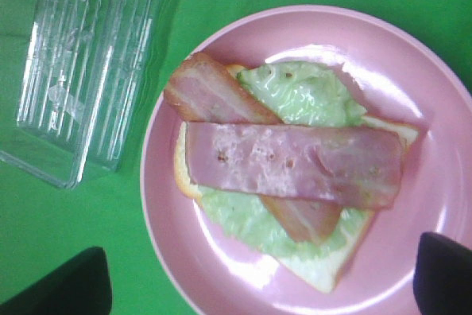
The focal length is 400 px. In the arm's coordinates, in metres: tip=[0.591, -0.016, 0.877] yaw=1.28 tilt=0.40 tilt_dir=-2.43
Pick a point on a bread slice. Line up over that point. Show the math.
Bread slice: pixel (322, 271)
Spot straight below the gripper: (313, 194)
Error right in the image: about 0.006 m
Error up in the image: about -0.046 m
Image right, in the arm's axes = (cos(yaw), sin(yaw)) = (cos(1.28), sin(1.28)) = (0.287, 0.958)
Image up, in the arm's axes = (-sin(yaw), cos(yaw)) = (-0.958, 0.287)
Move = error right * image right + error up * image up = 0.006 * (0.287, 0.958) + (-0.046) * (-0.958, 0.287) = (0.046, -0.007) m
Goal = tip + move = (0.591, -0.016) + (0.046, -0.007) = (0.637, -0.023) m
Distance to move = sqrt(0.046^2 + (-0.007)^2) = 0.047 m
Lined up before the move (within 0.02 m)? 0.047 >= 0.02, so no
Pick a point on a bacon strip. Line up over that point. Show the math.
Bacon strip: pixel (202, 90)
Spot straight below the gripper: (313, 194)
Error right in the image: about -0.071 m
Error up in the image: about 0.057 m
Image right, in the arm's axes = (cos(yaw), sin(yaw)) = (cos(1.28), sin(1.28)) = (0.287, 0.958)
Image up, in the arm's axes = (-sin(yaw), cos(yaw)) = (-0.958, 0.287)
Move = error right * image right + error up * image up = -0.071 * (0.287, 0.958) + 0.057 * (-0.958, 0.287) = (-0.075, -0.052) m
Goal = tip + move = (0.591, -0.016) + (-0.075, -0.052) = (0.516, -0.068) m
Distance to move = sqrt((-0.075)^2 + (-0.052)^2) = 0.091 m
Lined up before the move (within 0.02 m)? 0.091 >= 0.02, so no
